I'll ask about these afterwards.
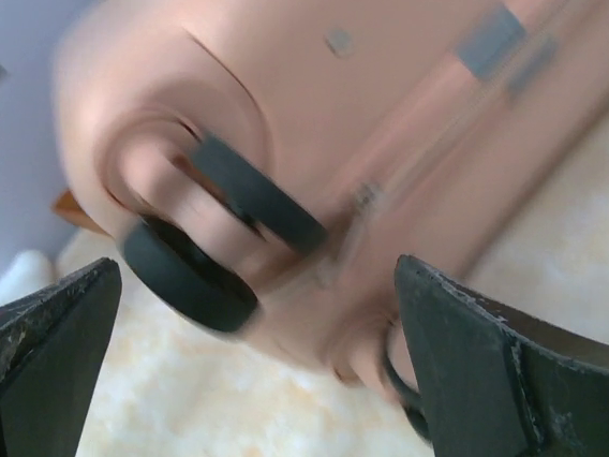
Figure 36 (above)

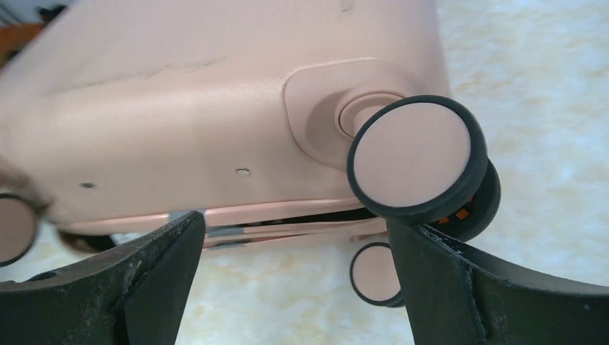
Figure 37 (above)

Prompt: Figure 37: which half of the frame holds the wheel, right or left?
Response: right

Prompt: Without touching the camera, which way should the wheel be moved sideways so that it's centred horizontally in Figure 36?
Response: right

